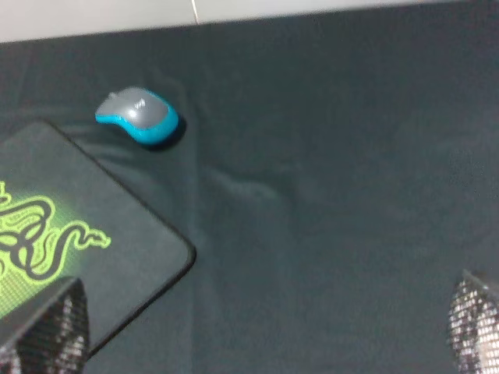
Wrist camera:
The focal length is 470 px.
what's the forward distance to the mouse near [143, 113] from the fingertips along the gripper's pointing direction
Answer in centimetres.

Around 36.0 centimetres.

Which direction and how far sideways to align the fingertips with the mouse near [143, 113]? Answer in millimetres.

107 millimetres to the left.

